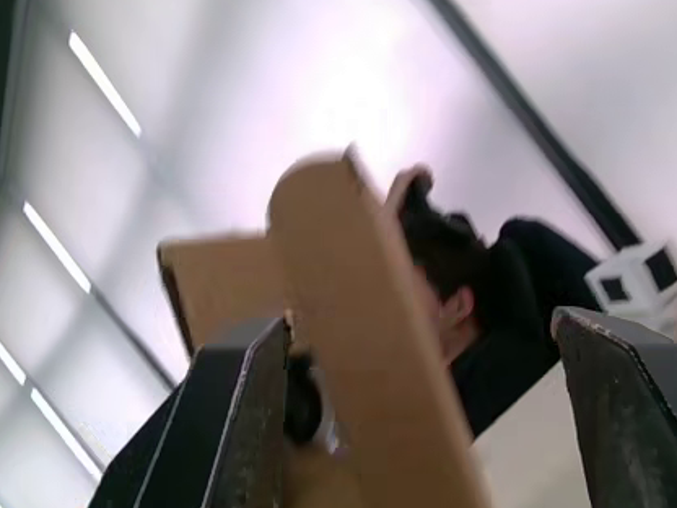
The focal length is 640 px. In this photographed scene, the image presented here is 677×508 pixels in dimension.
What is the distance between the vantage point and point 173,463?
0.064 m

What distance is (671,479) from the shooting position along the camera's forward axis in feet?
0.201

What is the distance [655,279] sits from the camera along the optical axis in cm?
75.7

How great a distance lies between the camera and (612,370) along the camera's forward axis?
0.251ft

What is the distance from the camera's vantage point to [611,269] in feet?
2.626

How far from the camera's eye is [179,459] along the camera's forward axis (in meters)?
0.064

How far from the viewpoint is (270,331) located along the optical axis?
0.282 ft

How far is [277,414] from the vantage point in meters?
0.088
